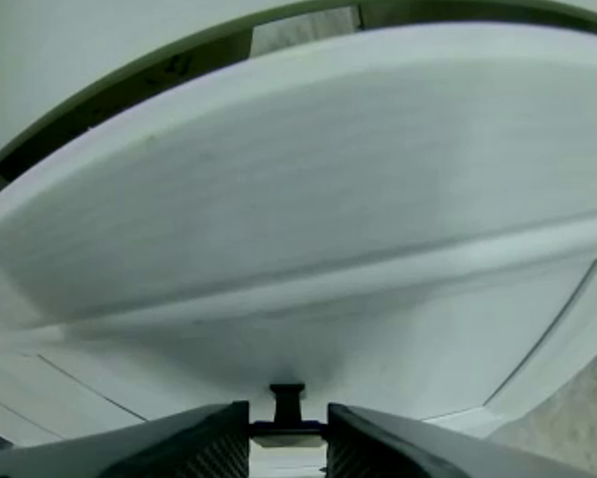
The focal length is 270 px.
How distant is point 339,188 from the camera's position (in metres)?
0.058

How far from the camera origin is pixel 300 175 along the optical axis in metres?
0.057

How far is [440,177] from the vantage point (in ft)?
0.184

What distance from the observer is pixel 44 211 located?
62mm
